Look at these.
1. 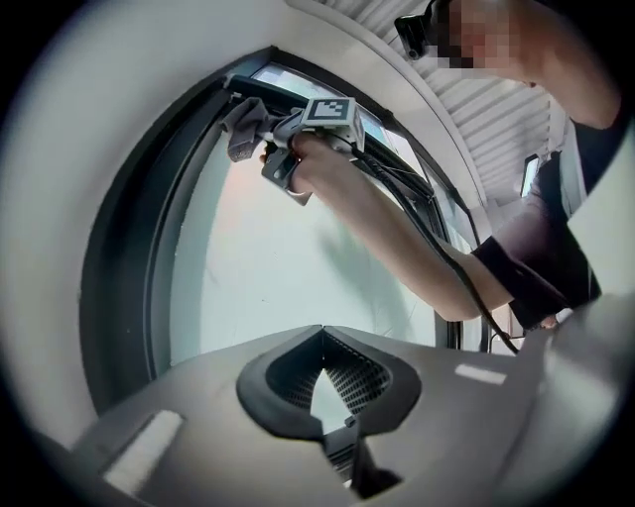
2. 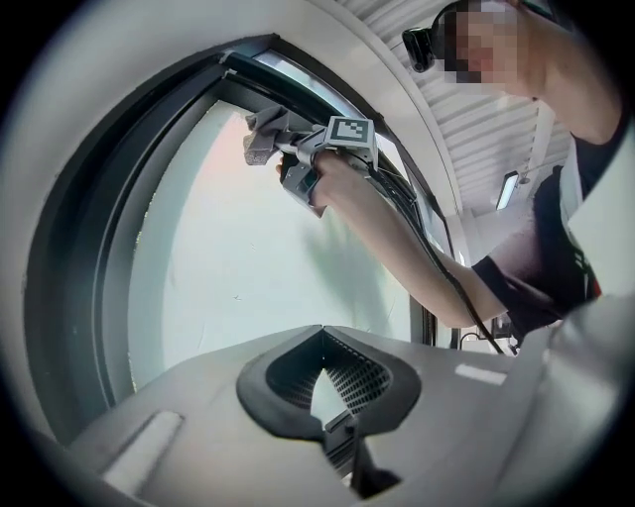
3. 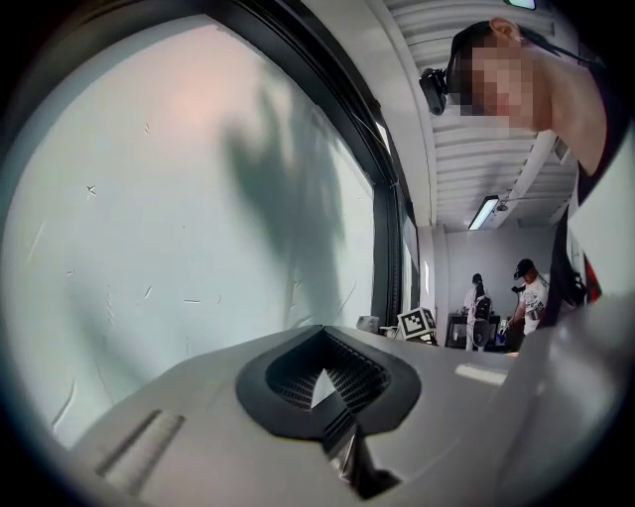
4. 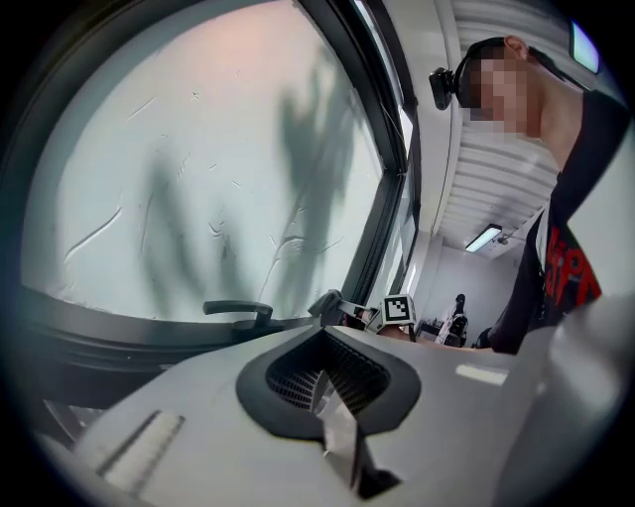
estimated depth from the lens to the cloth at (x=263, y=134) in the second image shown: 208 millimeters.
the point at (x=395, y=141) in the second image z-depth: 1143 millimeters.
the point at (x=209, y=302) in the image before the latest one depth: 134 millimeters.
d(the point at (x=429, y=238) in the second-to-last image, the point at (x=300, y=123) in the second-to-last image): 3102 millimeters.
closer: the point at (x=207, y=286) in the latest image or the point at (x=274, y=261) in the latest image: The point at (x=207, y=286) in the latest image.
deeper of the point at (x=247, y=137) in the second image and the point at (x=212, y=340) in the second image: The point at (x=247, y=137) in the second image.
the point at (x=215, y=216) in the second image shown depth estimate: 202 millimeters.
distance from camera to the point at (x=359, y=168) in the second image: 207 millimeters.
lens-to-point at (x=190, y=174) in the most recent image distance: 147 millimeters.
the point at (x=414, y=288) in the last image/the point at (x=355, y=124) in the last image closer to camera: The point at (x=355, y=124) in the last image.
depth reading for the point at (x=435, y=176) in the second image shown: 1495 millimeters.
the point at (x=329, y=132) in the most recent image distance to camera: 319 millimeters.
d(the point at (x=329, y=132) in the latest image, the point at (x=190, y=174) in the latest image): 327 millimeters.
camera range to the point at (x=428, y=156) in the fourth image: 1220 millimeters.
